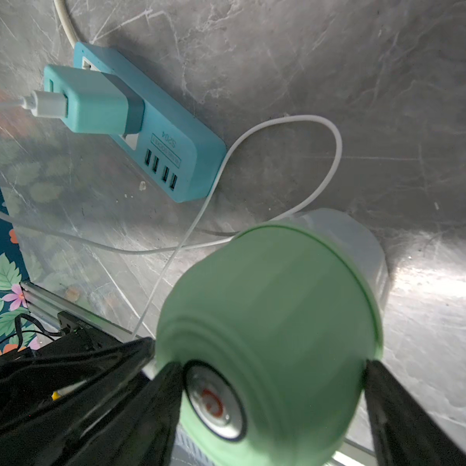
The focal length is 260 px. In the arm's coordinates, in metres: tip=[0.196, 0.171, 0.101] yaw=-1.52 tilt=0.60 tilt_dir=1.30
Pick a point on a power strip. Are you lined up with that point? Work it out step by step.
Power strip: pixel (181, 153)
Where the gripper would land if it went straight down: (268, 376)
Offset right in the image ≈ -0.114 m
Offset up in the image ≈ 0.071 m
Image right, in the arm's axes = (cos(yaw), sin(yaw)) = (cos(-1.52), sin(-1.52)) = (0.051, -0.999)
Image up, in the arm's axes = (-sin(yaw), cos(yaw)) = (0.999, 0.051)
Move = offset right · image right + offset up · image up = -0.114 · (0.051, -0.999) + 0.071 · (0.999, 0.051) = (0.065, 0.118) m
New position = tip + move = (0.196, 0.171) + (0.065, 0.118) = (0.261, 0.289) m
Length of the move = √(0.065² + 0.118²) = 0.135 m
Lined up (within 0.02 m)? 0.135 ≥ 0.02, so no
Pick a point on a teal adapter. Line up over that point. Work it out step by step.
Teal adapter: pixel (95, 105)
Where the gripper would land if it went straight down: (268, 376)
Offset right in the image ≈ -0.151 m
Offset up in the image ≈ 0.099 m
Image right, in the arm's axes = (cos(yaw), sin(yaw)) = (cos(-1.52), sin(-1.52)) = (0.051, -0.999)
Image up, in the arm's axes = (-sin(yaw), cos(yaw)) = (0.999, 0.051)
Move = offset right · image right + offset up · image up = -0.151 · (0.051, -0.999) + 0.099 · (0.999, 0.051) = (0.091, 0.156) m
New position = tip + move = (0.196, 0.171) + (0.091, 0.156) = (0.287, 0.327) m
Length of the move = √(0.091² + 0.156²) = 0.181 m
Already lined up (within 0.02 m)? 0.181 ≥ 0.02, so no
